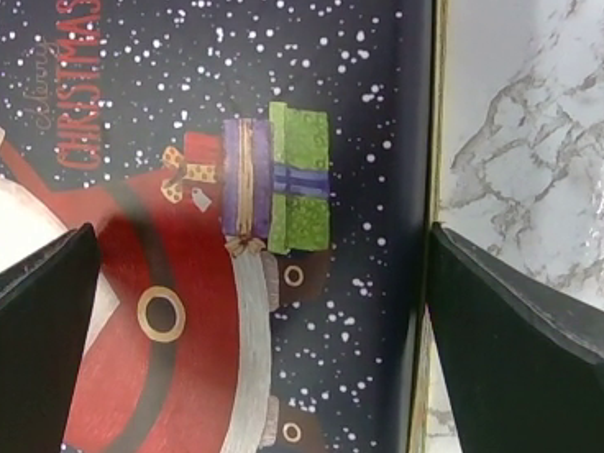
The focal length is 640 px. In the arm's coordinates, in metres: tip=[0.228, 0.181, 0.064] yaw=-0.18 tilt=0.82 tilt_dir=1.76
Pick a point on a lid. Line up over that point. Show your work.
Lid: at (137, 56)
Going straight down, the gripper lands at: (256, 245)
Error right in the picture ≈ -0.024 m
Error up in the picture ≈ 0.043 m
Picture right, in the arm's axes = (cos(yaw), sin(yaw)) = (cos(-0.18), sin(-0.18)) = (0.984, -0.179)
Picture up, in the arm's axes = (-sin(yaw), cos(yaw)) = (0.179, 0.984)
Move = error right × picture right + error up × picture up = -0.024 × (0.984, -0.179) + 0.043 × (0.179, 0.984) = (-0.016, 0.047) m
Target = tip + move = (0.228, 0.181) + (-0.016, 0.047) = (0.212, 0.228) m
Length of the move = √((-0.016)² + 0.047²) = 0.050 m
Lined up already (within 0.02 m)? 0.050 ≥ 0.02, so no
